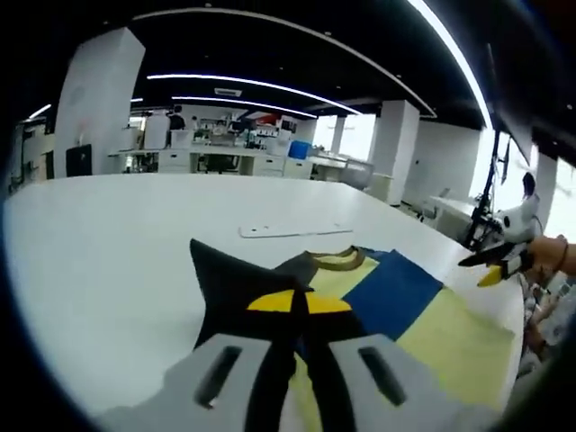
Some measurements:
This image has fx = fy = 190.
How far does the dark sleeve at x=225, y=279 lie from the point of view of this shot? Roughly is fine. 14 cm
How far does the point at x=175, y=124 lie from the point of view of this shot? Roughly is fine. 314 cm
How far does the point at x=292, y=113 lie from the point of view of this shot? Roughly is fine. 598 cm
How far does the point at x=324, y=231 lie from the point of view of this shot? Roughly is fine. 47 cm
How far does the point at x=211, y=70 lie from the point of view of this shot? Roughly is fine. 347 cm
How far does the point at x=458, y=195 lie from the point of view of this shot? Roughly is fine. 341 cm
